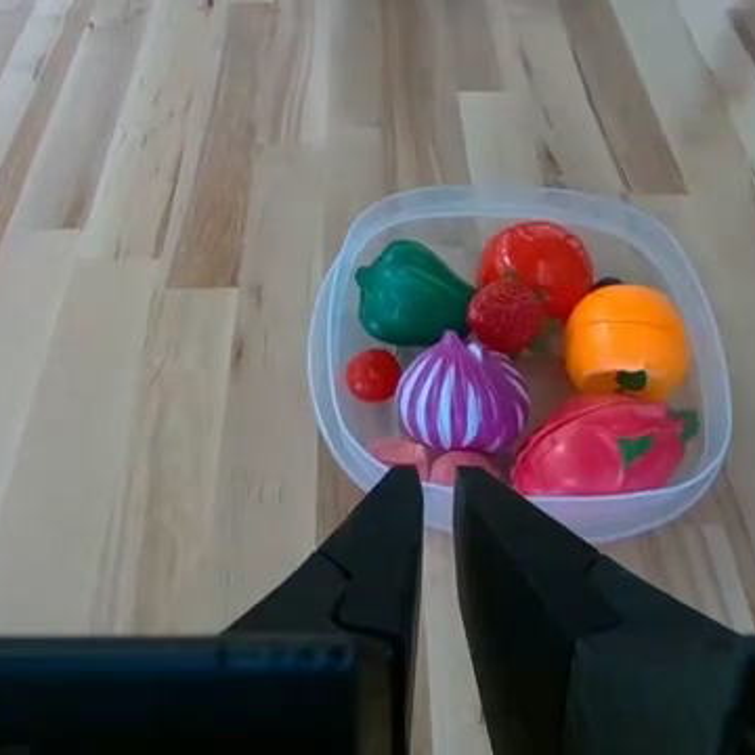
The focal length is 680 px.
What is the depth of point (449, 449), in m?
0.291
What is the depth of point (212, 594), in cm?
27.7
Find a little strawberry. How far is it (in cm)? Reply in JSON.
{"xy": [504, 313], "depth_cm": 30.7}
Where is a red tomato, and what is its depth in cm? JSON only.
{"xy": [533, 250], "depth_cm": 32.1}
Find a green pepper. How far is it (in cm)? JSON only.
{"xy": [416, 294], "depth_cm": 31.2}
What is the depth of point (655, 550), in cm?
29.2
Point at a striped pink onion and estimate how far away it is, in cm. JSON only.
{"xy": [462, 399], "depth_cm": 28.4}
